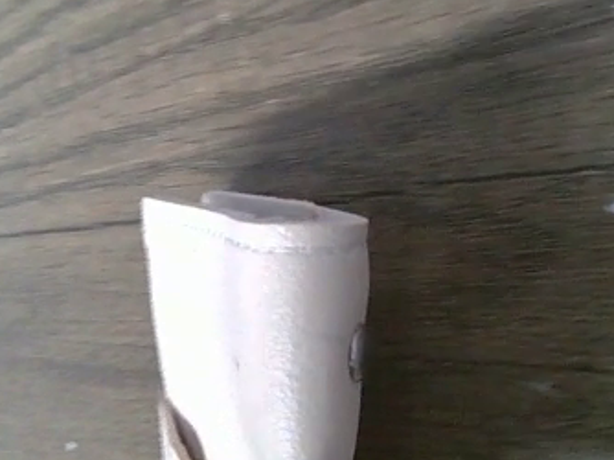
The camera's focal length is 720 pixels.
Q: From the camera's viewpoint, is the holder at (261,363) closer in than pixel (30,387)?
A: Yes.
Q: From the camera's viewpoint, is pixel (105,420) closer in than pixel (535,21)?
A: No.
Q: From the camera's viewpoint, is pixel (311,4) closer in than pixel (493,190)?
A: No.
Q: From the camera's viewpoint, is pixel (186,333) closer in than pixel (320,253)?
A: No.
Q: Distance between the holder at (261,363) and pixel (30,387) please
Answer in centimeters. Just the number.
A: 16.2
